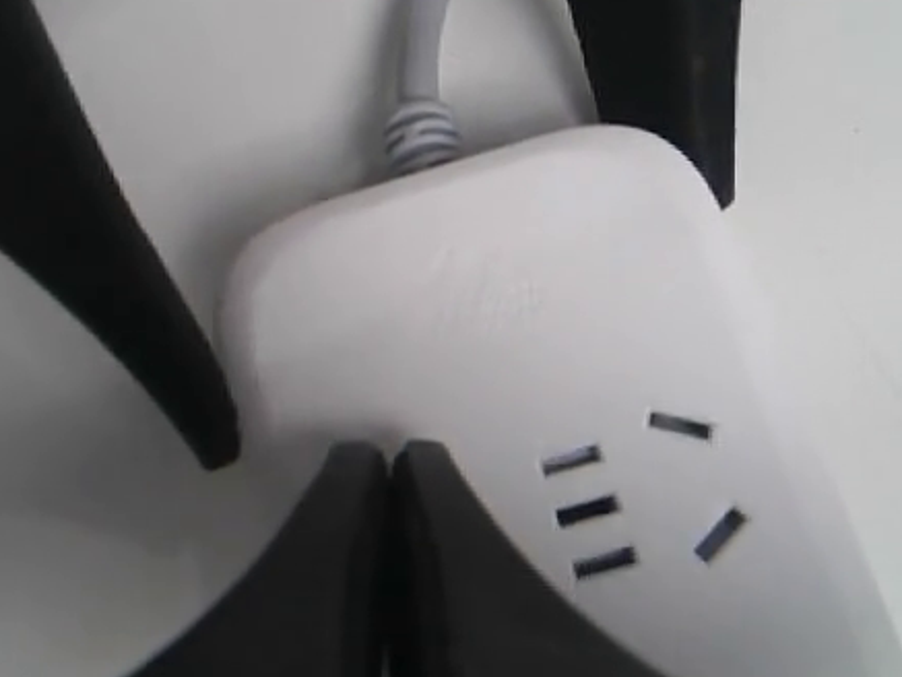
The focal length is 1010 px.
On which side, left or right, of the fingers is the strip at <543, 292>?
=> right
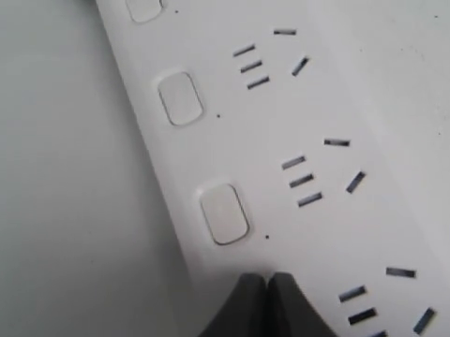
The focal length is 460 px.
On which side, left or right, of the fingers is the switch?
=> left
